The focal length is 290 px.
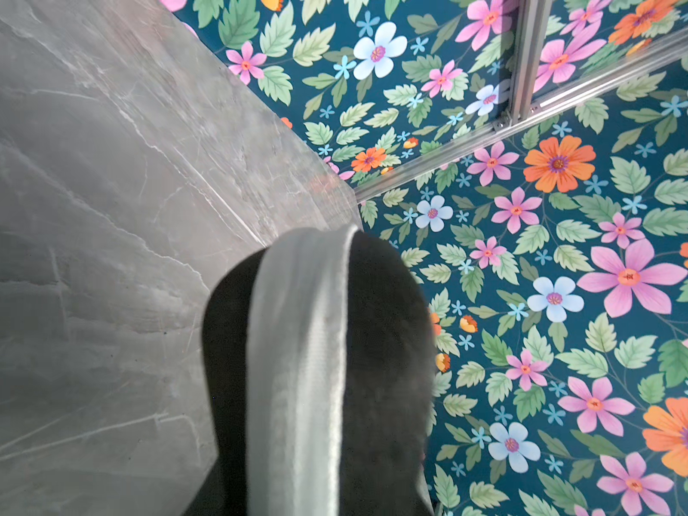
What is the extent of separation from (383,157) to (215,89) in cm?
46.8

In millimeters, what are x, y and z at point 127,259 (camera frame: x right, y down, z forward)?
(-150, 1, 185)

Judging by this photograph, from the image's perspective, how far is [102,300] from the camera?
0.16 meters

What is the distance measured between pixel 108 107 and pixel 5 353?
173mm

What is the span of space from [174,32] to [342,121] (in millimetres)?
334

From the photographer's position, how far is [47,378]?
5.14 inches

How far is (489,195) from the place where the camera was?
735mm

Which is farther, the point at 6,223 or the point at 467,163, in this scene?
the point at 467,163

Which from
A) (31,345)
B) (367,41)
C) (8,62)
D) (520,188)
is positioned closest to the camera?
(31,345)

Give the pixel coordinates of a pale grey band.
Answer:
[302,357]

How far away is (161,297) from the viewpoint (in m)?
0.20

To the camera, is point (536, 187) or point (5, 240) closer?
point (5, 240)

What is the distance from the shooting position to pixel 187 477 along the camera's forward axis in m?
0.18

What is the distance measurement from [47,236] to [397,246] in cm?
73.3

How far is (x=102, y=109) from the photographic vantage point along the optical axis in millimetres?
197

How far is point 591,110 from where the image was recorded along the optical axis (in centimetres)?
68.1

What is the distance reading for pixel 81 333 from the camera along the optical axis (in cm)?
14.9

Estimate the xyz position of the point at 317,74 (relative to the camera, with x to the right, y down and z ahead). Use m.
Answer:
(-0.045, -0.278, 0.466)
